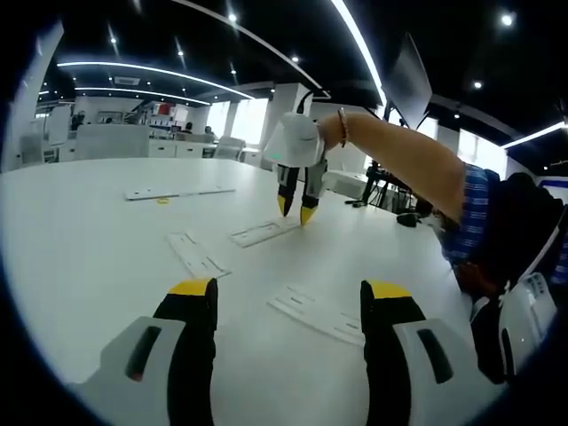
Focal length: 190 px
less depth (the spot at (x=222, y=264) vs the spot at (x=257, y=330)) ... the spot at (x=257, y=330)
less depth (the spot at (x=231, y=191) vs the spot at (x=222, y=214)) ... the spot at (x=222, y=214)
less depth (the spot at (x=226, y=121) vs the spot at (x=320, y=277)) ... the spot at (x=320, y=277)
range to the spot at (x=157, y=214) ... 294 mm
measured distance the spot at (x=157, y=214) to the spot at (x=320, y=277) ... 310 mm
